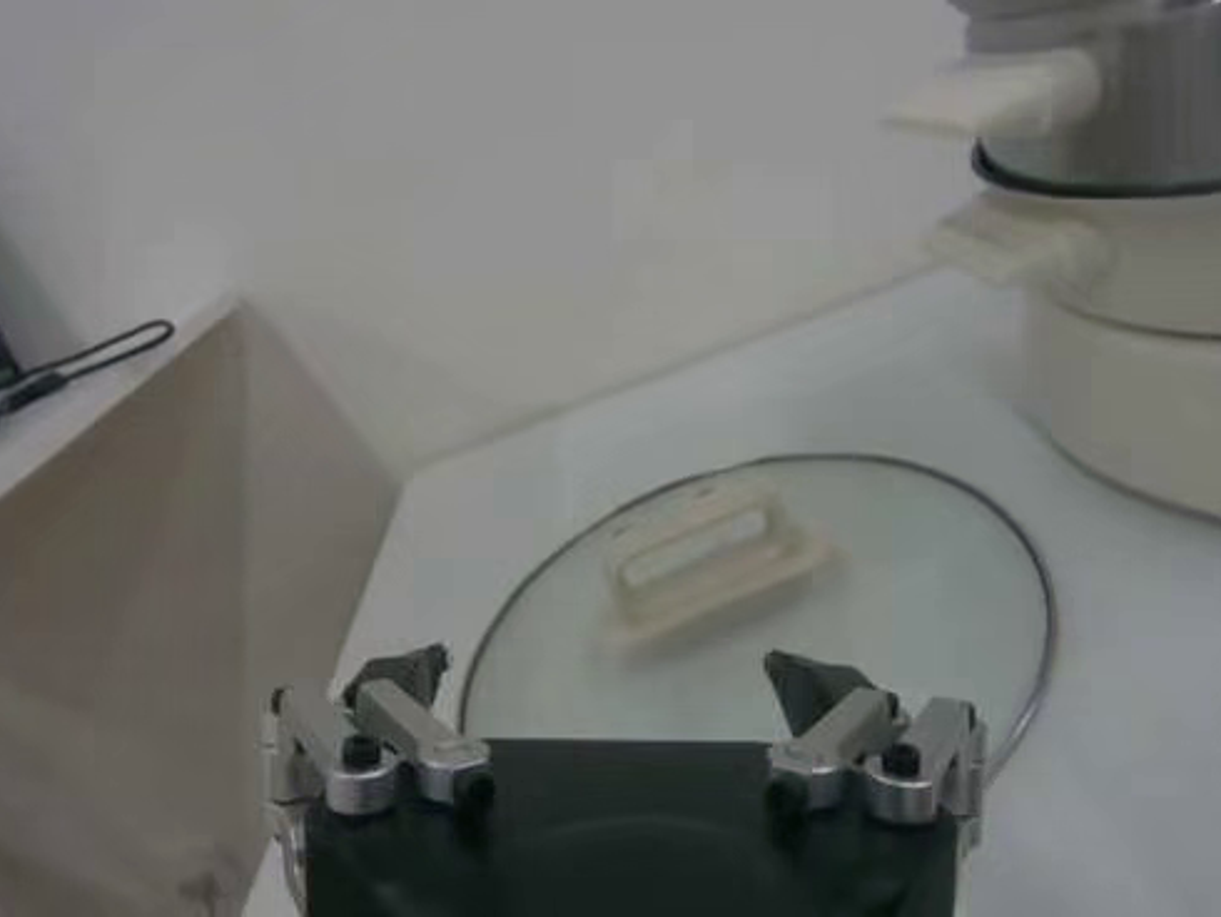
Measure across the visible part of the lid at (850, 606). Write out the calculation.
Actual size: about 27.3 cm
Edge pixels: (521, 587), (1051, 618)
Size in pixels = sqrt((1051 - 521)^2 + (618 - 587)^2) = 531 px
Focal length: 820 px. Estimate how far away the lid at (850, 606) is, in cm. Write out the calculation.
Depth = focal length * actual size / size in pixels = 820 * 27.3 / 531 = 42.2 cm
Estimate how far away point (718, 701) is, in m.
0.36
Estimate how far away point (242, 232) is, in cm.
64.7
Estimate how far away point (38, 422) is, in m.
0.46
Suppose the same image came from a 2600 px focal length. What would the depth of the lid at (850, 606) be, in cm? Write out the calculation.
Depth = focal length * actual size / size in pixels = 2600 * 27.3 / 531 = 133.7 cm
